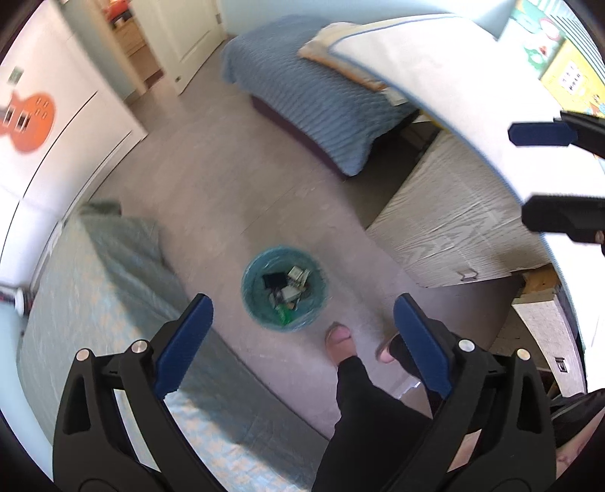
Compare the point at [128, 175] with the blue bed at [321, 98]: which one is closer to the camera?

The blue bed at [321, 98].

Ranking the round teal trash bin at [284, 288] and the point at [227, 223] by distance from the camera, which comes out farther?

The point at [227, 223].

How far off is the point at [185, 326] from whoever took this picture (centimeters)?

7.8 centimeters.

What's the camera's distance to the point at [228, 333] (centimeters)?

82.1 centimeters.

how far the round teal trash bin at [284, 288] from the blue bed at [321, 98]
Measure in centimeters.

63.1 centimeters.

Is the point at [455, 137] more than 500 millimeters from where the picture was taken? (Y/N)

N.

